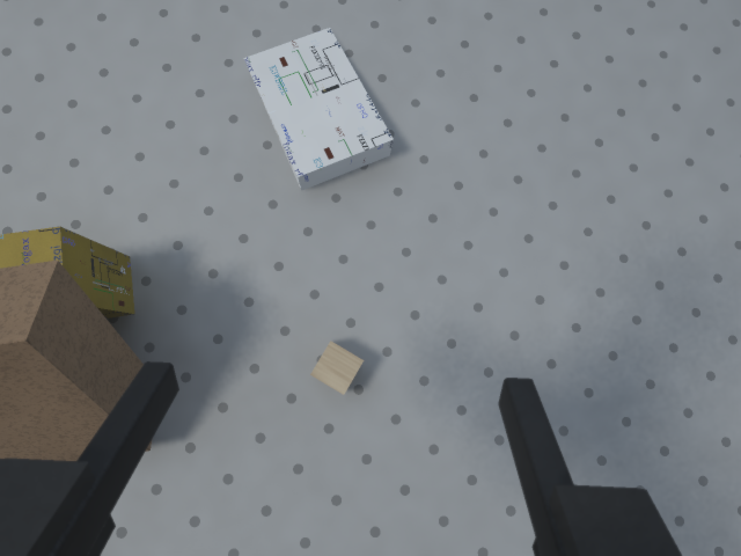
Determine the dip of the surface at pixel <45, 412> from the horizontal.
58°
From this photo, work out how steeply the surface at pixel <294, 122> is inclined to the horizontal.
13°
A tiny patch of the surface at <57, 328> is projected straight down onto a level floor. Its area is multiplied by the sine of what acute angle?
0°
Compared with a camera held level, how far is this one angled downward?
80°
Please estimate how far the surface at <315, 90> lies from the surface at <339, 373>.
20.0 cm
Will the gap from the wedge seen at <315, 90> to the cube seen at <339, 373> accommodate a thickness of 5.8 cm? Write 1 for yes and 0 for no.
1
